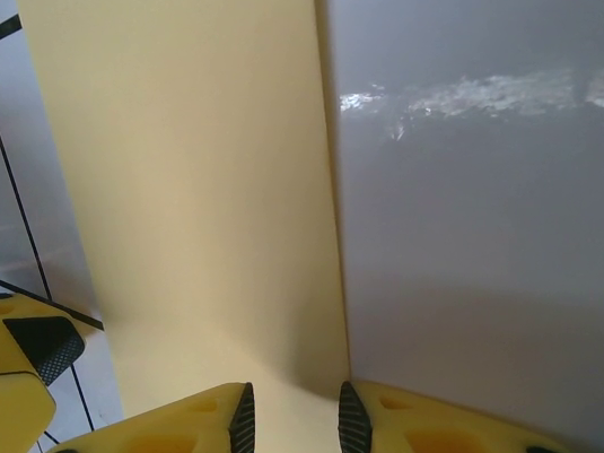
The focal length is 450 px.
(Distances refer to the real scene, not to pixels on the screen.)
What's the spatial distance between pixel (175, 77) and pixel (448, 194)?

2.4 inches

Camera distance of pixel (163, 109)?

3.9 inches

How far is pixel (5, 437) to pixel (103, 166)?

3.0 inches

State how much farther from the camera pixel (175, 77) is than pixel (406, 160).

1.0 inches

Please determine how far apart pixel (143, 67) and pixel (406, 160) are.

2.6 inches

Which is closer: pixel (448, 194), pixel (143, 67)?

Pixel (448, 194)

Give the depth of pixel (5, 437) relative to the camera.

4.4 inches

